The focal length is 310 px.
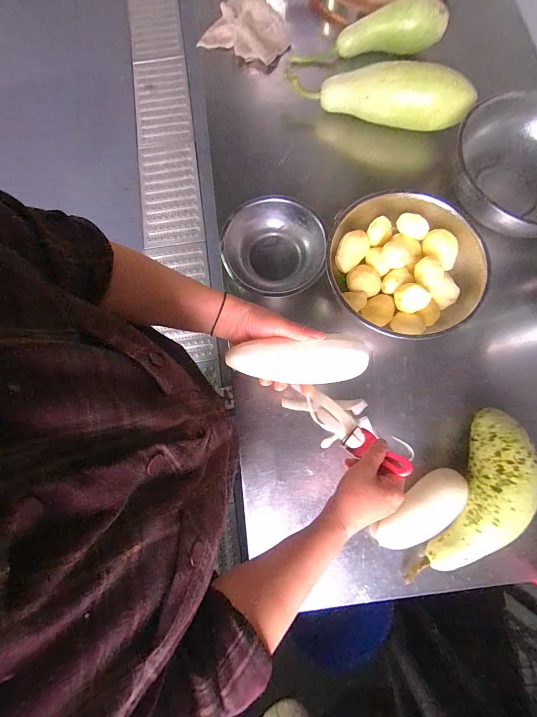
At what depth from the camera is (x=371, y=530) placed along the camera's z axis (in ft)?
1.588

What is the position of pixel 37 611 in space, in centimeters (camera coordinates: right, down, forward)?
(-10.5, 11.4, 14.2)

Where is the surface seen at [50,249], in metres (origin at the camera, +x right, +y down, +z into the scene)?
(-0.180, -0.091, 0.247)

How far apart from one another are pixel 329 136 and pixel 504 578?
88.6 cm

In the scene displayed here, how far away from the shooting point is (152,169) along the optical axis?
1.562 meters

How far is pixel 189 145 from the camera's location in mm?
1611

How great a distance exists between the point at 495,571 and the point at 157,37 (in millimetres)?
2960

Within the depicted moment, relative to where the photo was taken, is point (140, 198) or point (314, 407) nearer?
point (314, 407)

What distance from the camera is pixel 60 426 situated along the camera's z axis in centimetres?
17.1

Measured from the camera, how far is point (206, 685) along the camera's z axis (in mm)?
255

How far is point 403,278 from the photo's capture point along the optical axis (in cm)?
51.1

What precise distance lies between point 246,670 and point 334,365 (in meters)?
0.297

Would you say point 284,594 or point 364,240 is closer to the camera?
point 284,594

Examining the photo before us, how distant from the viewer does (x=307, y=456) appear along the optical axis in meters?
0.503

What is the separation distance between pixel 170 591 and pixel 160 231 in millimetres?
1557

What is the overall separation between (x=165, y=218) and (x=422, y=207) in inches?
52.17

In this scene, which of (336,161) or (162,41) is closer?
(336,161)

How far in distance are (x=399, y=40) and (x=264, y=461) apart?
947mm

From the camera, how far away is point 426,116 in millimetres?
596

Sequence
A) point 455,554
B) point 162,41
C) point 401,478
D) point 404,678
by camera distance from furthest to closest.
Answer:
point 162,41 > point 404,678 > point 455,554 > point 401,478

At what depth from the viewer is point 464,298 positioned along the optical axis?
509 mm

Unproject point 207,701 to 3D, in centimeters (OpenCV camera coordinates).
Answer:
(-4.9, 27.1, 25.2)

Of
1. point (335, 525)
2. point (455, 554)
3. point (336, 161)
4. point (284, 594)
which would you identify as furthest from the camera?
point (336, 161)
